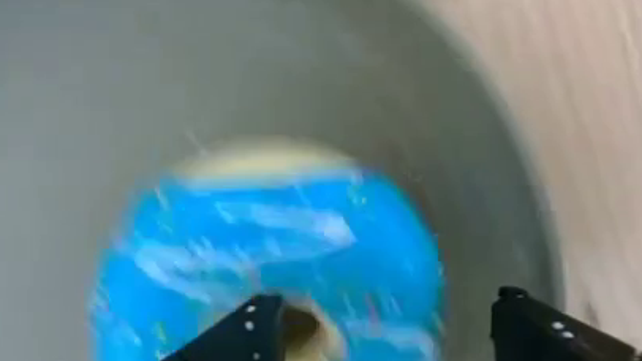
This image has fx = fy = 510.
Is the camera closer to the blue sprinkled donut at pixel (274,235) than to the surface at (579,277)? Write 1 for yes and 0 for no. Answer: 1
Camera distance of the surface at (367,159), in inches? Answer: 4.9 inches
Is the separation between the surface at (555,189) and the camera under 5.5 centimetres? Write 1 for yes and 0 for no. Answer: 0
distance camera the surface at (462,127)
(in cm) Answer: 12.2 centimetres
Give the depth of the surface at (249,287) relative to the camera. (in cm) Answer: 10.2 centimetres
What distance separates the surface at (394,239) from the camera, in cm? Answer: 10.2 centimetres
